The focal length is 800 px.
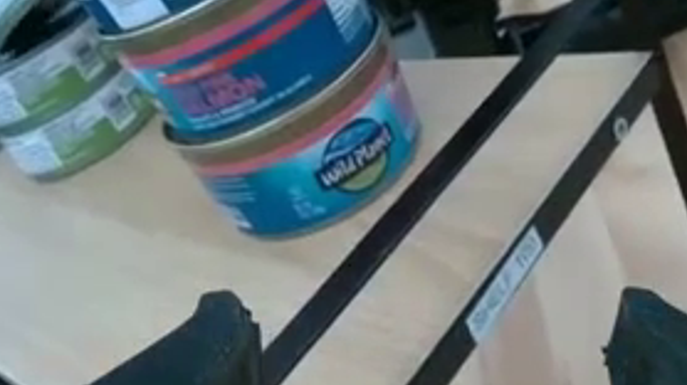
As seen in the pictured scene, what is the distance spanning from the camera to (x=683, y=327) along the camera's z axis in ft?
0.30

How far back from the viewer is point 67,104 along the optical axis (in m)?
0.40

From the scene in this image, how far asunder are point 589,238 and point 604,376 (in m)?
0.10

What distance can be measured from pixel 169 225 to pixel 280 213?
77 mm

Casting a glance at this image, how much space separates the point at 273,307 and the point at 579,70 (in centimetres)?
13.1

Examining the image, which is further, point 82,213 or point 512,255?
point 82,213

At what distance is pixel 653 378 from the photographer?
9.0cm

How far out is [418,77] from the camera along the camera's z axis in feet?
1.06

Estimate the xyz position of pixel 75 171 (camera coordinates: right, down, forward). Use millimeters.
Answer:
(-140, -11, 421)

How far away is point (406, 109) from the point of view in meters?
0.27

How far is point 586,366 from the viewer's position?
0.36 meters

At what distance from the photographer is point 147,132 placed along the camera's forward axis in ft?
1.39

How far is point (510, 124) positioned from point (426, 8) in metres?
0.31

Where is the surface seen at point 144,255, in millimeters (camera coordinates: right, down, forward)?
(-78, 25, 315)

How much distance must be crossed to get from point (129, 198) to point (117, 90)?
81mm

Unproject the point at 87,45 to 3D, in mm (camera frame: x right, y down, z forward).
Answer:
(-129, -74, 405)

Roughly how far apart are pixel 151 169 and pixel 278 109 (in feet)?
0.51

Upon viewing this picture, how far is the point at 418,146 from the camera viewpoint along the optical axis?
0.28m

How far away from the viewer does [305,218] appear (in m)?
0.27
